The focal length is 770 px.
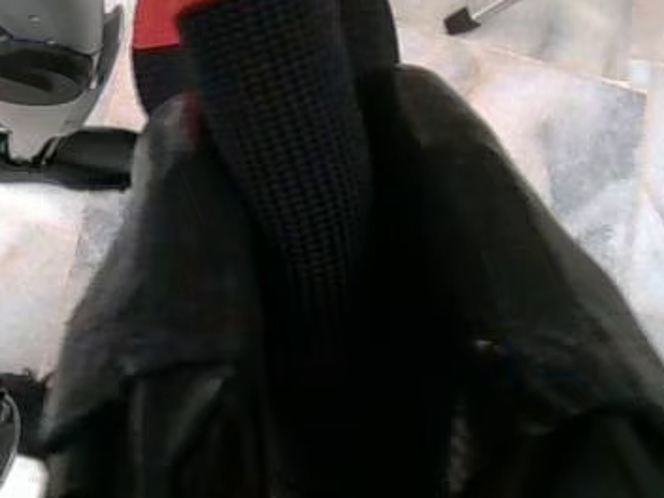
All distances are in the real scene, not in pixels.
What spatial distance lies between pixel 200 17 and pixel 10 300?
771 mm

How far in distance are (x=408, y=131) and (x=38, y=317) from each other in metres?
0.756

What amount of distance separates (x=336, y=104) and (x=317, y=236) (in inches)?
0.46

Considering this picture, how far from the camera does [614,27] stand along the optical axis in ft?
3.059

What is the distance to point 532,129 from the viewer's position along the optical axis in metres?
0.890

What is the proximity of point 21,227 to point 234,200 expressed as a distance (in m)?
0.791

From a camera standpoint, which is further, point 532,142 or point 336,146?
point 532,142

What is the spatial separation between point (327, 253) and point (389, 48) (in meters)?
0.041

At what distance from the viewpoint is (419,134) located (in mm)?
70

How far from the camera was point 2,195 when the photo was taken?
2.599ft

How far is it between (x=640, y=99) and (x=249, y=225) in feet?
3.102

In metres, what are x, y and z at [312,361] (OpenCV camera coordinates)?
(-0.002, 0.010, 0.071)

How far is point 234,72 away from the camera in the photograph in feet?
0.199

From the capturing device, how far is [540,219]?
2.59 inches

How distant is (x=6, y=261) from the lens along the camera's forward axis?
771 mm

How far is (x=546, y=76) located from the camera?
0.906m

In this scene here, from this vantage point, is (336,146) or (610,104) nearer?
(336,146)

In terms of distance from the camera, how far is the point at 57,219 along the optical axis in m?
0.790

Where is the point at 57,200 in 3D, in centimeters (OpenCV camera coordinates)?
(-29.8, -5.1, 79.2)

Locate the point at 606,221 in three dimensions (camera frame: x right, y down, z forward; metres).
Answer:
(0.301, -0.032, 0.883)
